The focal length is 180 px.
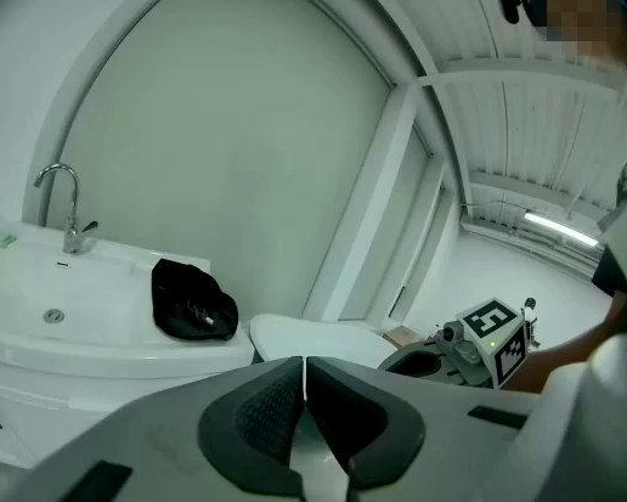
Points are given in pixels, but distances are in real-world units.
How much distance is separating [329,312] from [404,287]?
1.77m

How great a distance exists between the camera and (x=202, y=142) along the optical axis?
632mm

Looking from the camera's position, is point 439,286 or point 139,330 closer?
point 139,330

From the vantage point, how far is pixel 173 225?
647mm

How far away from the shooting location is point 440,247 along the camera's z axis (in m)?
2.53

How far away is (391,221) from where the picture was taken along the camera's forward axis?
174.3 centimetres

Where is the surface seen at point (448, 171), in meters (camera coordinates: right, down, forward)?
(1.757, -1.046, 2.049)

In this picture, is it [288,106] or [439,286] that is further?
[439,286]

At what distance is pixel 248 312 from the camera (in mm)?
1019

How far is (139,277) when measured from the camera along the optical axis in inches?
16.23

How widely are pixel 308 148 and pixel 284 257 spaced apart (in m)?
0.64

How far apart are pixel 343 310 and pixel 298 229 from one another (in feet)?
3.17

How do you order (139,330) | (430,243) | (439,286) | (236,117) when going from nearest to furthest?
(139,330) → (236,117) → (430,243) → (439,286)

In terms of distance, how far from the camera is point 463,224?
9.986 feet

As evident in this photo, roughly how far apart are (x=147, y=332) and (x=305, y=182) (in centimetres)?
98.5

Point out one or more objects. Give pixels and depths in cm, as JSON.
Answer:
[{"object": "bag", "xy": [193, 300], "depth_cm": 36.2}]

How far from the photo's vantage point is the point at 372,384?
0.06 metres

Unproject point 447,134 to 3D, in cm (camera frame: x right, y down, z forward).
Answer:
(150.3, -131.9, 166.1)
